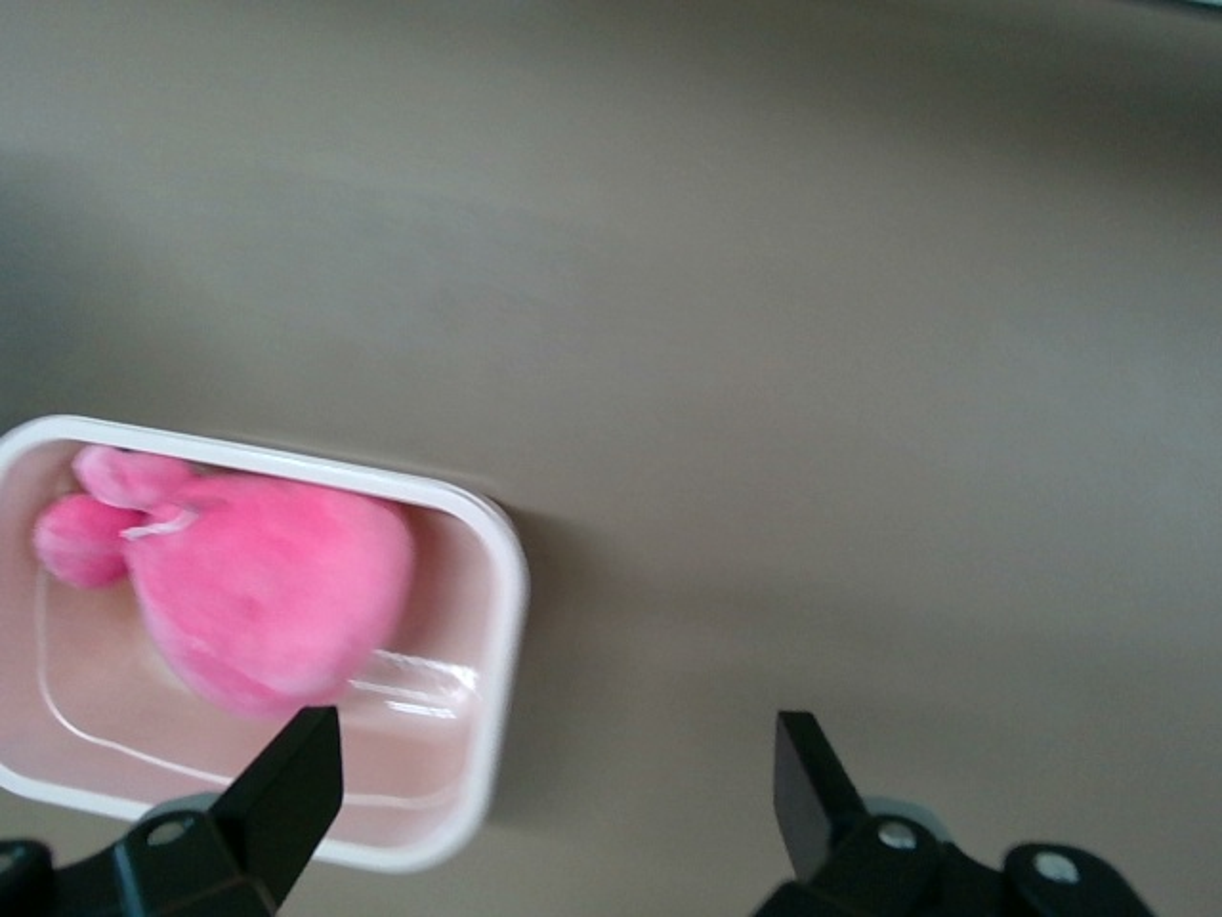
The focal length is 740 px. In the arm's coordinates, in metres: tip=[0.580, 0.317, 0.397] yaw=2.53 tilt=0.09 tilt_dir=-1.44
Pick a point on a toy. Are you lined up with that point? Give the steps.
Toy: pixel (270, 581)
Where the gripper would land: (628, 513)
Error right in the image ≈ -0.218 m
Error up in the image ≈ -0.026 m
Image right, in the arm's axes = (cos(yaw), sin(yaw)) = (cos(2.53), sin(2.53)) = (-0.819, 0.574)
Image up, in the arm's axes = (-sin(yaw), cos(yaw)) = (-0.574, -0.819)
Move = error right × image right + error up × image up = -0.218 × (-0.819, 0.574) + (-0.026) × (-0.574, -0.819) = (0.193, -0.104) m
Goal = tip + move = (0.580, 0.317) + (0.193, -0.104) = (0.773, 0.213) m
Distance to move = √(0.193² + (-0.104)²) = 0.219 m
Lined up (within 0.02 m)? 0.219 ≥ 0.02, so no
